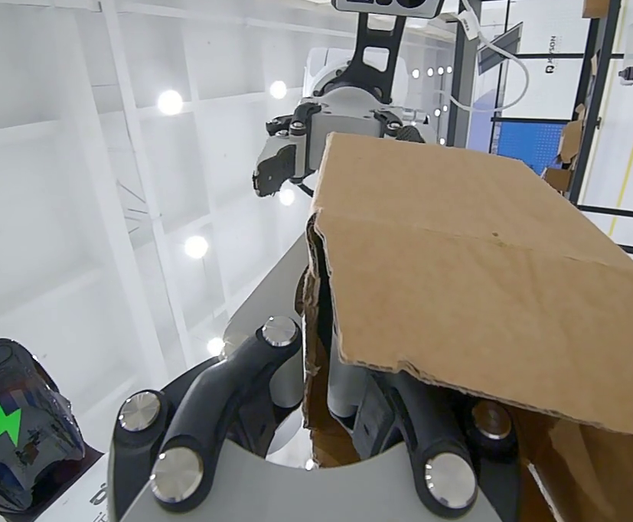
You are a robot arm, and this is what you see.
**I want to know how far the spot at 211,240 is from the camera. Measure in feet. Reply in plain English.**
The distance between the lens and the spot at 211,240 is 13.2 ft.

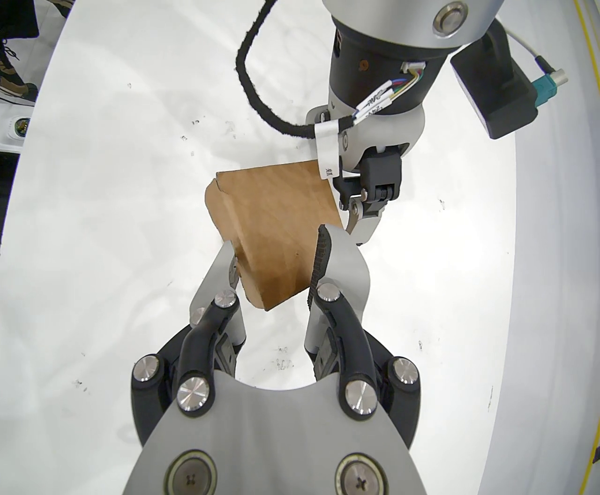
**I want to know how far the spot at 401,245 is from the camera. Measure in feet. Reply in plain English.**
The distance between the lens and the spot at 401,245 is 0.9 ft.

